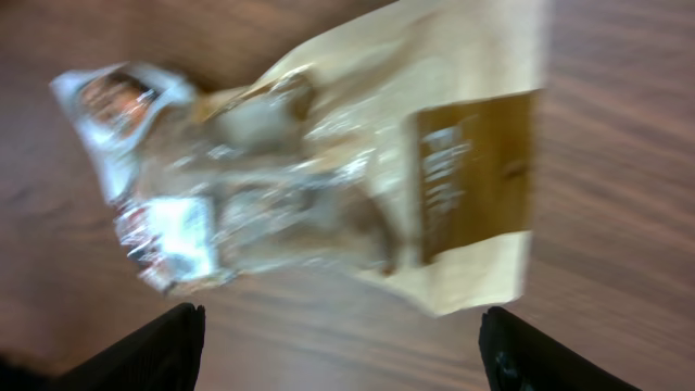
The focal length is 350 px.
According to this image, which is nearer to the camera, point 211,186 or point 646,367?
point 211,186

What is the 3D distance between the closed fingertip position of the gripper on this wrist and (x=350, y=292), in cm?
12.1

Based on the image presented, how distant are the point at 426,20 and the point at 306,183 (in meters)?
0.085

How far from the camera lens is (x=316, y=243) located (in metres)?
0.169

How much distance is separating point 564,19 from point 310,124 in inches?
4.37

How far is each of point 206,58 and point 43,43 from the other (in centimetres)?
9.9

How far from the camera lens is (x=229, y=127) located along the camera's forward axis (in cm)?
16.3

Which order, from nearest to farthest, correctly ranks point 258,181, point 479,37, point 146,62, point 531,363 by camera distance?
point 531,363 < point 479,37 < point 258,181 < point 146,62

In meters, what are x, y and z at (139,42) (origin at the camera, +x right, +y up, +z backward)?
(-0.106, 0.078, -0.181)

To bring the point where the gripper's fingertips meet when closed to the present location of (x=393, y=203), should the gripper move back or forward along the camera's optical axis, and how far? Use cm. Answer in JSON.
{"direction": "forward", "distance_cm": 6.9}

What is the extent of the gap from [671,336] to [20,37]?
383 millimetres

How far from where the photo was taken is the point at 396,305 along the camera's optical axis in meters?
0.209

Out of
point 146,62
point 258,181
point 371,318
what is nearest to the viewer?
point 258,181

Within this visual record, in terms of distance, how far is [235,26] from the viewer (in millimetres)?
168

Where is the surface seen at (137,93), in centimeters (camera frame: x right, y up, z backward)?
(-10.1, 4.9, -17.0)

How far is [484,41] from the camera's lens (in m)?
0.142

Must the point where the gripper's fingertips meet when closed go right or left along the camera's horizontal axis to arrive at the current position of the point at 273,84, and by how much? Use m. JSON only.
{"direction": "left", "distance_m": 0.031}

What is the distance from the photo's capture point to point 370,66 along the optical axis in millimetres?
148

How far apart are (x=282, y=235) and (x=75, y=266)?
0.195 m

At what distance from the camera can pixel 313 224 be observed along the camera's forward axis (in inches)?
6.53

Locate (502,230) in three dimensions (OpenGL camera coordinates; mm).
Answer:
(76, -18, -169)

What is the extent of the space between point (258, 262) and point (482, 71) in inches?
5.29

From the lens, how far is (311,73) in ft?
0.498

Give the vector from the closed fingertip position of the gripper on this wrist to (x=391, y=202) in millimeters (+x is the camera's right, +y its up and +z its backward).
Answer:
(22, 31, -69)

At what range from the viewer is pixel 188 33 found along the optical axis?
17.3cm

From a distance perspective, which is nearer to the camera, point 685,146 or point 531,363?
point 531,363
